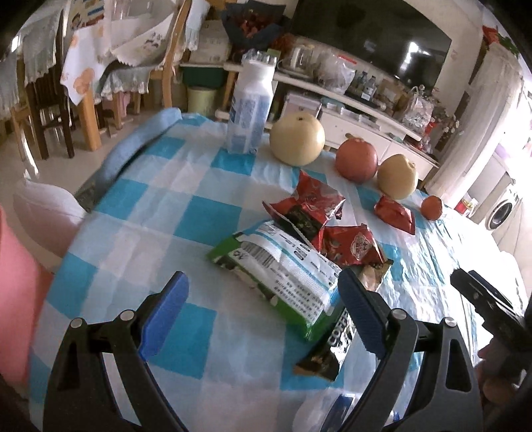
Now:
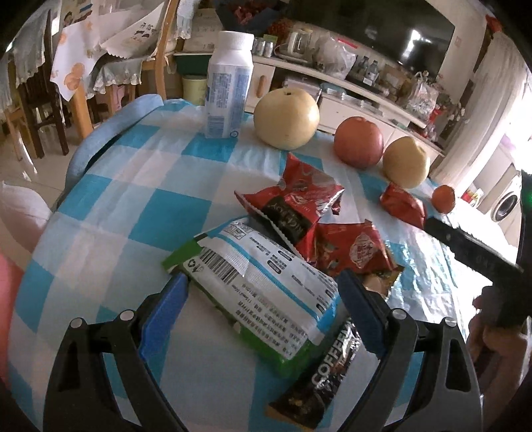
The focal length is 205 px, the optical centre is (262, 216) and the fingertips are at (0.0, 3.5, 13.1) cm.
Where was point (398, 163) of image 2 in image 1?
[390, 178]
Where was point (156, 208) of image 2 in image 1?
[195, 211]
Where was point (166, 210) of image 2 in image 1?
[203, 213]
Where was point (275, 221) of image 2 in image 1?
[295, 223]
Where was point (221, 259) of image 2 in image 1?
[261, 249]
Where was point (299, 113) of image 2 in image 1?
[308, 135]
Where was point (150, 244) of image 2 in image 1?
[194, 240]
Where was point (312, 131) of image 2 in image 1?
[319, 151]
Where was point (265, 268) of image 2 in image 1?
[293, 256]
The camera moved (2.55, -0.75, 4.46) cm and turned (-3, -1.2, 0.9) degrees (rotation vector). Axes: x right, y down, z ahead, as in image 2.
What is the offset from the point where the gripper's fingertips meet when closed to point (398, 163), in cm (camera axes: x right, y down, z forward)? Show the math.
Match in image 1: (390, 178)
Lens distortion: too large to triangulate
Estimated depth ~ 24.0 cm
Right of the camera ~ 19.5 cm
Down from the camera ~ -7.6 cm
Offset = (right, down, depth) - fingertips = (19.5, -7.6, 24.0) - (0.0, 3.5, 13.1) = (19.5, -11.1, 10.9) cm
Is that point where the fingertips would close? no
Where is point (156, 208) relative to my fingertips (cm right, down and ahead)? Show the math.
Match in image 1: (195, 211)
Lens distortion: too large to triangulate
Estimated depth ~ 15.5 cm
Right of the camera ~ -9.0 cm
Down from the camera ~ -0.7 cm
Offset = (right, down, depth) - fingertips = (-9.0, -0.7, 15.5) - (0.0, 3.5, 13.1) = (-9.0, -4.2, 2.4) cm
Is that point where the fingertips would close? no
